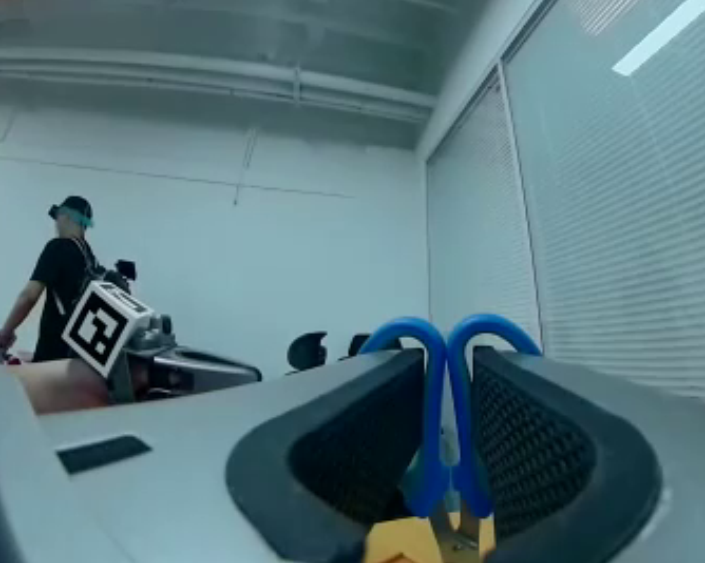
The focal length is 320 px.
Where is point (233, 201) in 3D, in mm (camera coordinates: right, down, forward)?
(-889, -548, 2329)

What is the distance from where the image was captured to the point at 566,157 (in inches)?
31.05

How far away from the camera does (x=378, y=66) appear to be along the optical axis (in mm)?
2295

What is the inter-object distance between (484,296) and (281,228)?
59.91 inches

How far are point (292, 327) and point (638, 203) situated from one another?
2063 millimetres

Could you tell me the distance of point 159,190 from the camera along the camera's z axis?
228.7 cm

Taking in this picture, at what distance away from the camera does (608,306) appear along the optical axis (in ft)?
2.222

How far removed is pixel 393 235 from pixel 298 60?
1627 mm

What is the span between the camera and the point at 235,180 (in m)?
2.347

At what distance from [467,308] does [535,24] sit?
136.9 cm

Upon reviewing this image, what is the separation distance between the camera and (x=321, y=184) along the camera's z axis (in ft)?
7.859

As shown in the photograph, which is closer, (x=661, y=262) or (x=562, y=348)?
(x=661, y=262)

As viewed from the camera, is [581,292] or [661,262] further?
[581,292]

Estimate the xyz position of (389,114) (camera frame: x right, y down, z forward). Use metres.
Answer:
(0.229, -1.224, 2.141)

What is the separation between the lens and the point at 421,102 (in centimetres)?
200.3

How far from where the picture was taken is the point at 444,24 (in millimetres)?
1782

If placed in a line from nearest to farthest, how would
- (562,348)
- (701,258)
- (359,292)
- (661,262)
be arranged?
(701,258) < (661,262) < (562,348) < (359,292)
